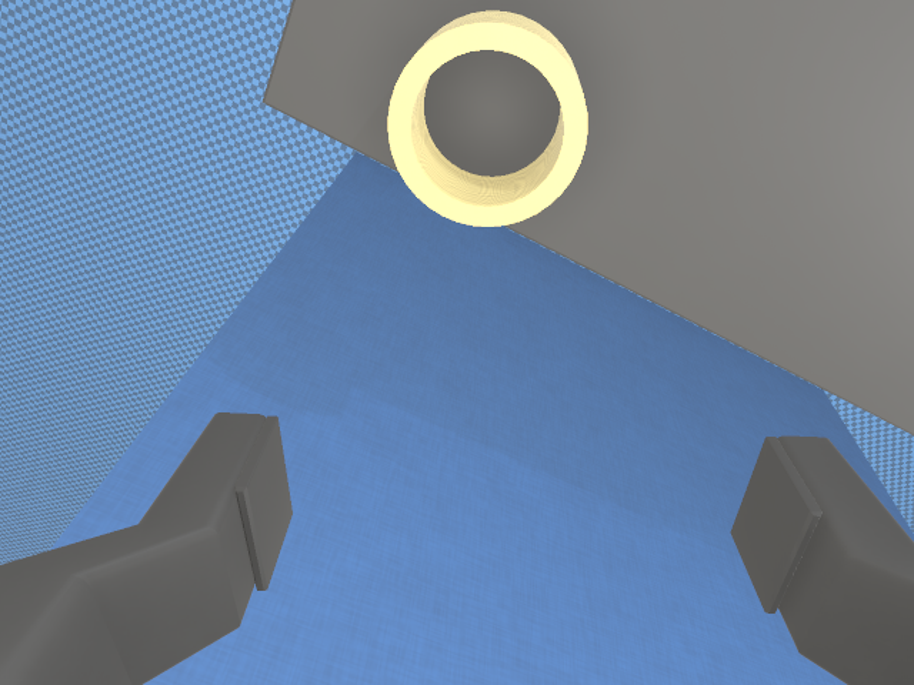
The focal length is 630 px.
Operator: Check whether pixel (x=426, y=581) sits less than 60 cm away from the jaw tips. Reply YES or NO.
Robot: YES.
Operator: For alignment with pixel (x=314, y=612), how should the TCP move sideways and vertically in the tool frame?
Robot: Roughly 11.7 cm left and 31.7 cm down.
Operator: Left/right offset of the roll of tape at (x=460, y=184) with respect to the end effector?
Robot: 1.7 cm left, roughly.
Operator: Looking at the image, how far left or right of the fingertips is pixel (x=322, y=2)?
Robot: It comes to 9.0 cm left.
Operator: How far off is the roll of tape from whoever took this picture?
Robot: Roughly 35.2 cm.
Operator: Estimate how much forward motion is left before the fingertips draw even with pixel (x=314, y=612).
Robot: 19.2 cm from the fingertips.
